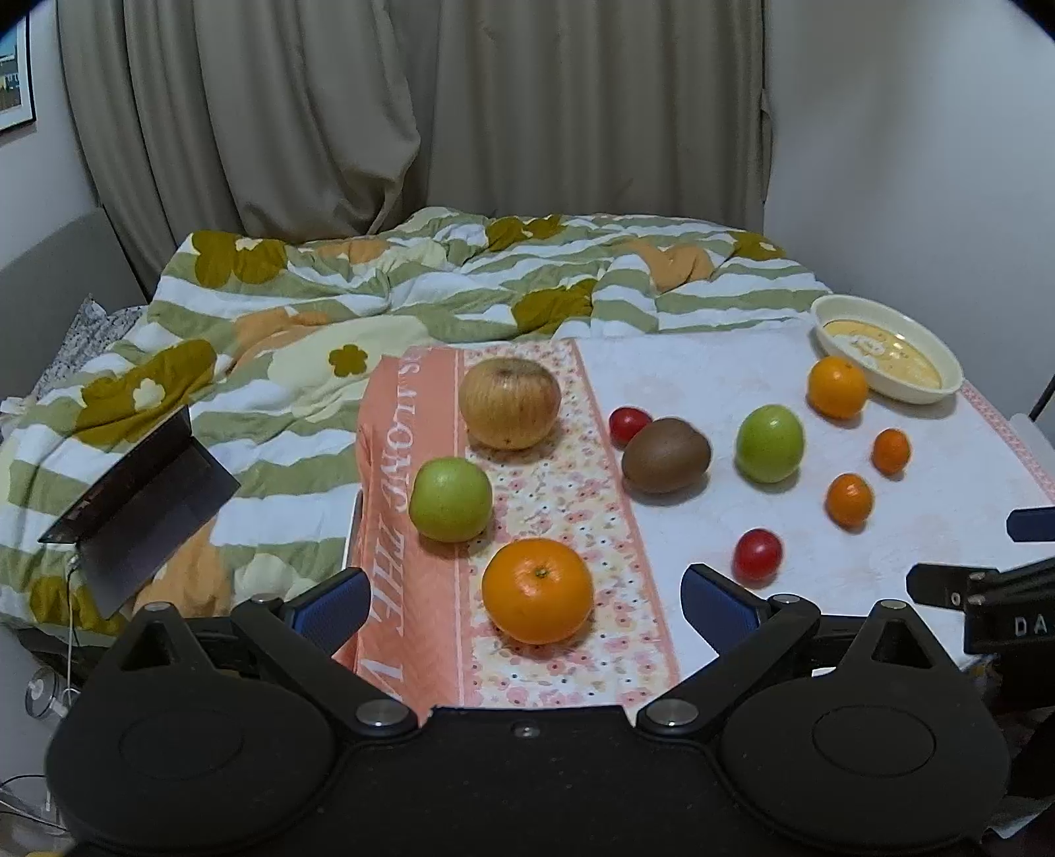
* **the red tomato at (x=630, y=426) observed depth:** 0.352 meters
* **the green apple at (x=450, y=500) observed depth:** 0.281 meters
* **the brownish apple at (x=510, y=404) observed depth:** 0.325 meters
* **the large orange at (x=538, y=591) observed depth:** 0.237 meters
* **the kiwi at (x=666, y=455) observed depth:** 0.311 meters
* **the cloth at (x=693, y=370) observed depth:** 0.436 meters
